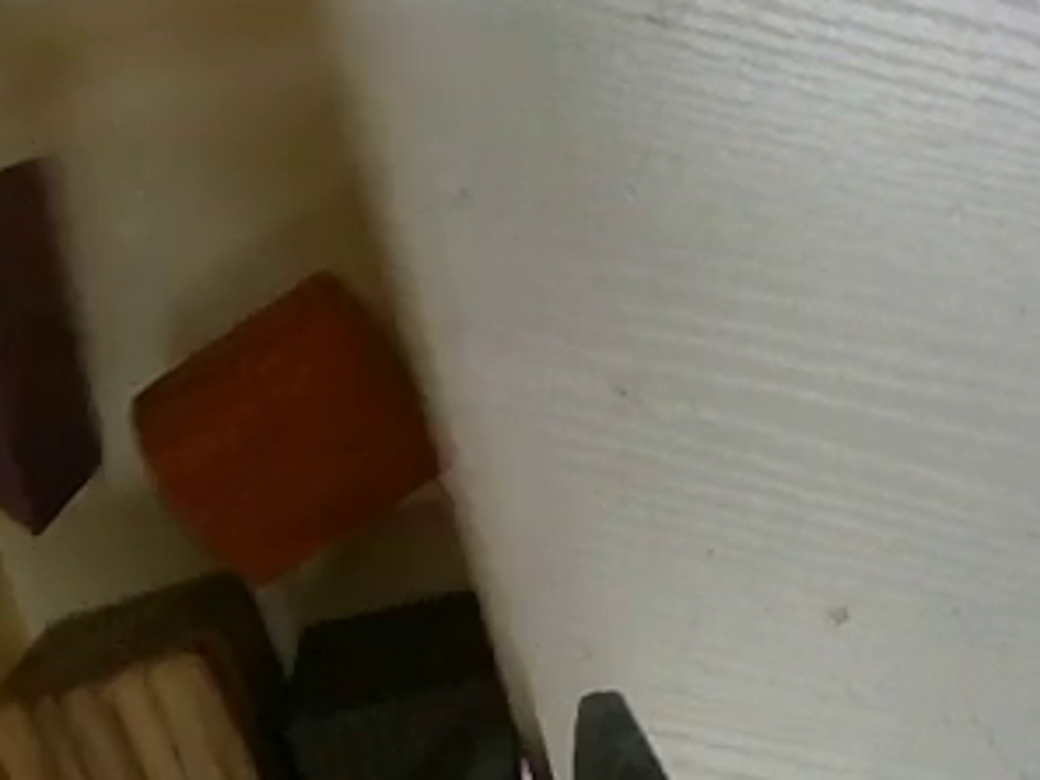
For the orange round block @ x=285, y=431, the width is 3.3 cm.
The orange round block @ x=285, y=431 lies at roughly 17.1 cm from the camera.
